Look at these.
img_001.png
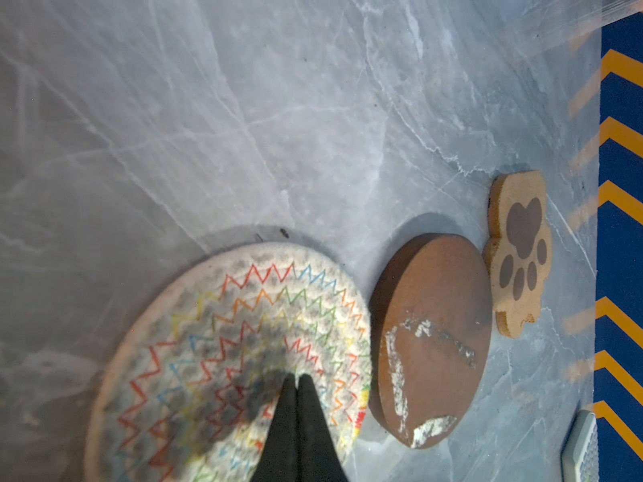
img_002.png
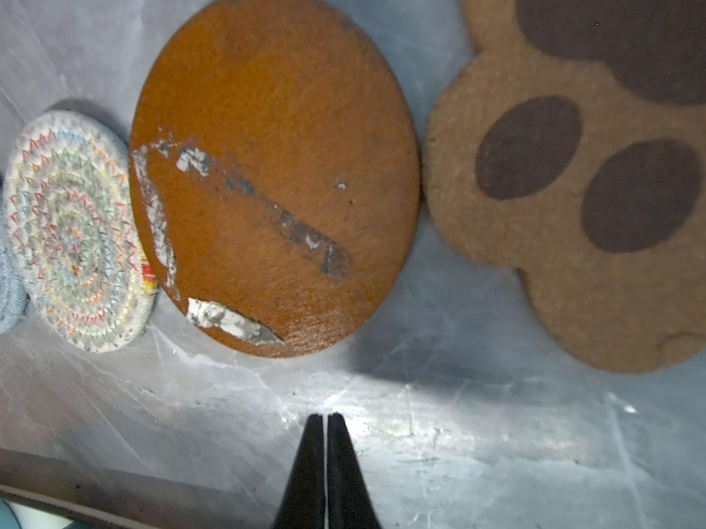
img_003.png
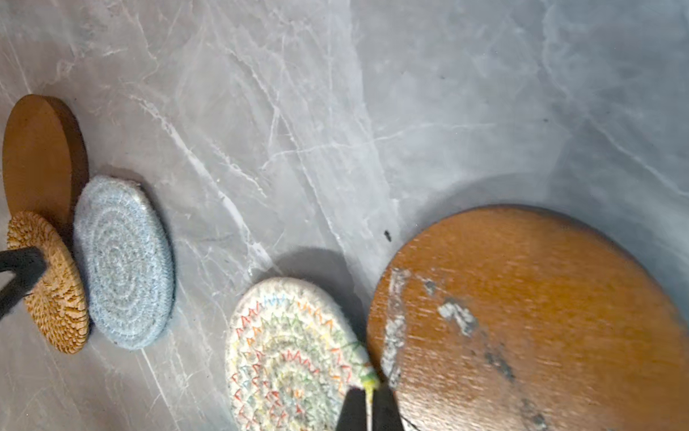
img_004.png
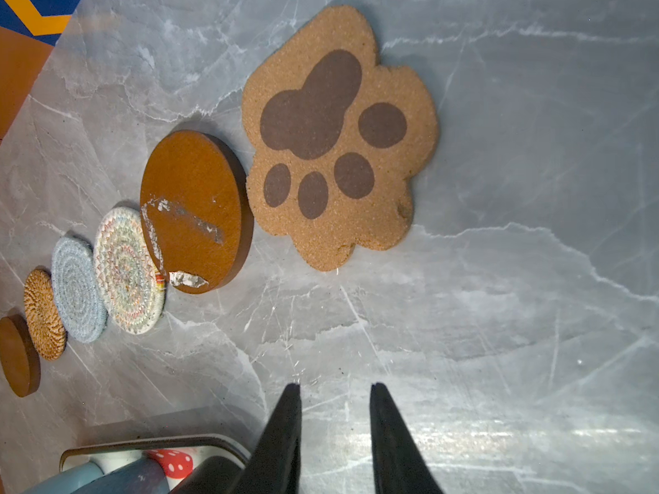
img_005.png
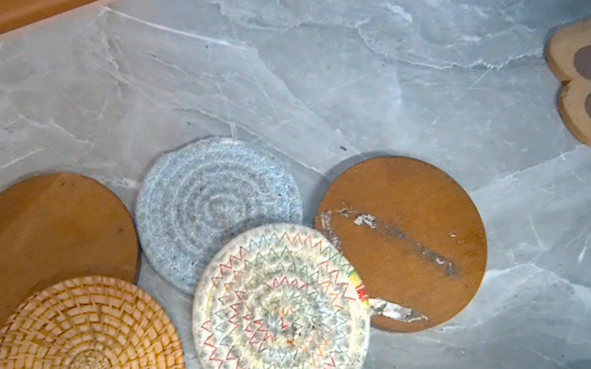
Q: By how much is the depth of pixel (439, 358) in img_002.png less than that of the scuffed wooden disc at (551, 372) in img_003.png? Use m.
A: 0.021 meters
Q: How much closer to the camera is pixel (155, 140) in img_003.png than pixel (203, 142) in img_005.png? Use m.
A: 0.068 meters
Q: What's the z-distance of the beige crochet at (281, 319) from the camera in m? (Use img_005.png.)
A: around 0.264 meters
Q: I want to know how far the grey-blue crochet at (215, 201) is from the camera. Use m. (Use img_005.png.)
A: around 0.294 meters
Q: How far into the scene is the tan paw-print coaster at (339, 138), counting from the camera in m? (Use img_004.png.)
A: around 0.145 meters
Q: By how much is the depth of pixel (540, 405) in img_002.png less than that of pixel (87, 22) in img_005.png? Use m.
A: 0.256 meters
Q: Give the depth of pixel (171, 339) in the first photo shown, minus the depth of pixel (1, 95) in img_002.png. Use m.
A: -0.063 meters
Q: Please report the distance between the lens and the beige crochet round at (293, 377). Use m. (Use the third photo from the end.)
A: around 0.187 meters
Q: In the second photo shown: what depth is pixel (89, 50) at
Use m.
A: around 0.118 meters
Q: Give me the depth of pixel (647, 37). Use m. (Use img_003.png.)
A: around 0.106 meters
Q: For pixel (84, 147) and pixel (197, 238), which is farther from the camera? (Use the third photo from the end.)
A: pixel (84, 147)
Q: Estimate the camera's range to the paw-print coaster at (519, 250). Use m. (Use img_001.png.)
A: around 0.223 meters
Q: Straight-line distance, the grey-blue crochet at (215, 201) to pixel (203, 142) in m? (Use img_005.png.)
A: around 0.042 meters
